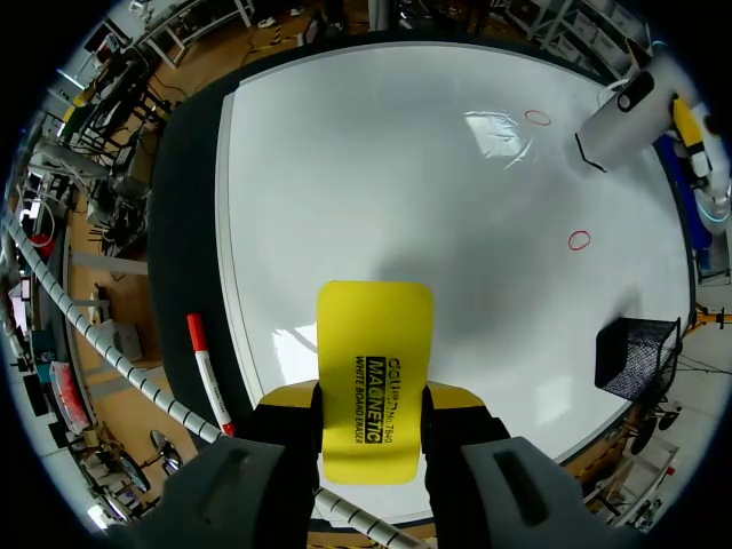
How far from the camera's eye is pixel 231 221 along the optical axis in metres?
0.20

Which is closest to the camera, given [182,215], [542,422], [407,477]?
[407,477]

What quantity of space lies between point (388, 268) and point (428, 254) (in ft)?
0.11

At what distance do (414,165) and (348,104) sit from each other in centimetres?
10.1

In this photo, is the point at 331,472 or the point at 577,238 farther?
the point at 577,238

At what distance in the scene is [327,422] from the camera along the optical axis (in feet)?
0.29

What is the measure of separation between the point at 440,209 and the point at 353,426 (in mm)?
170

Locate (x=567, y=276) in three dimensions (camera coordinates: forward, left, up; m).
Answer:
(0.182, -0.195, 0.004)

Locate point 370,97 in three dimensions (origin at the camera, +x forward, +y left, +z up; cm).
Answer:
(20.0, 0.2, 19.1)

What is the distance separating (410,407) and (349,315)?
47mm

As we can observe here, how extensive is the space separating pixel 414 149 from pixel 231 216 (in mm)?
182

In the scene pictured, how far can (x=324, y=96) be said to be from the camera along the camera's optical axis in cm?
20.2

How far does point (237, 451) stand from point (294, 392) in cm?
4.0

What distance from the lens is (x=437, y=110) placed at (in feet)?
0.64

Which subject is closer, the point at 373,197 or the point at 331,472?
the point at 331,472

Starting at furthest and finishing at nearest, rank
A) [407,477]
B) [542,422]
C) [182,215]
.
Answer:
[182,215] > [542,422] > [407,477]

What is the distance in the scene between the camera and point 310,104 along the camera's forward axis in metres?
0.20

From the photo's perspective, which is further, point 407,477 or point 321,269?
point 321,269

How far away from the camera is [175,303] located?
19.9 cm

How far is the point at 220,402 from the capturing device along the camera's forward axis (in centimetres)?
18.5

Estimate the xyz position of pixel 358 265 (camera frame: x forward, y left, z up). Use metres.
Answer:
(0.189, 0.011, 0.011)

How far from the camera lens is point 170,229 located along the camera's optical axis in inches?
8.04

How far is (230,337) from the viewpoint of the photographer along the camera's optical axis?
0.19 m
